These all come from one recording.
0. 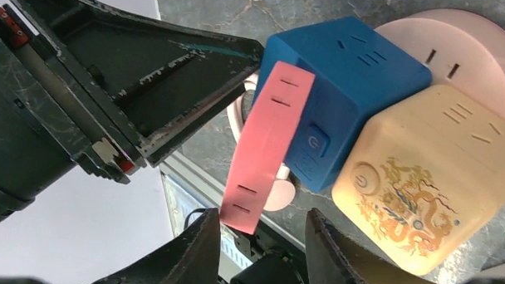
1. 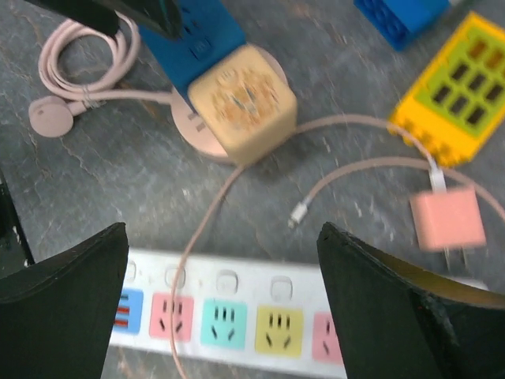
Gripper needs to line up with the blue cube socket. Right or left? Left.
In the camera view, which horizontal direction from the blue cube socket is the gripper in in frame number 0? Left.
